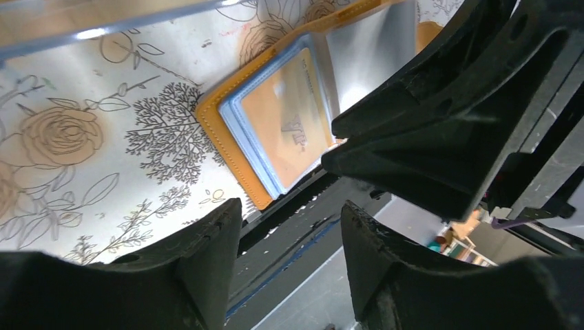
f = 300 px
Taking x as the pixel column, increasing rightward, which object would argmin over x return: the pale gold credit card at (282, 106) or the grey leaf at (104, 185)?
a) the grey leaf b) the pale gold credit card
a)
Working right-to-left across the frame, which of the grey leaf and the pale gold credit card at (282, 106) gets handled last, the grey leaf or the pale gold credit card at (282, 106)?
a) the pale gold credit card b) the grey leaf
b)
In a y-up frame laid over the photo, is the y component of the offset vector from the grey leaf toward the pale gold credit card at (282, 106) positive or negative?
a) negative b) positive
b)
